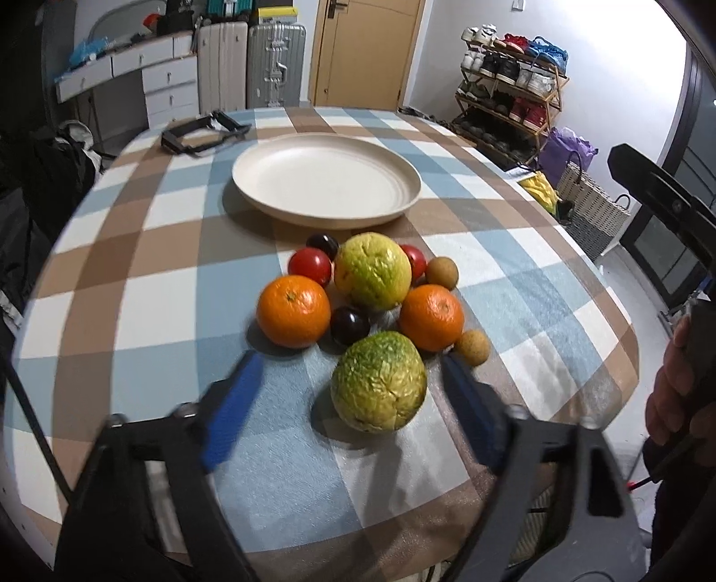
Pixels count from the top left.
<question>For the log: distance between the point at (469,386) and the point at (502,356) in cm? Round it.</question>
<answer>I get 12 cm.</answer>
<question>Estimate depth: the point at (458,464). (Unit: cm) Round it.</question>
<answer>Close to 12 cm.</answer>
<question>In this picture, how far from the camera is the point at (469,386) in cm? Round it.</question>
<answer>The depth is 8 cm.</answer>
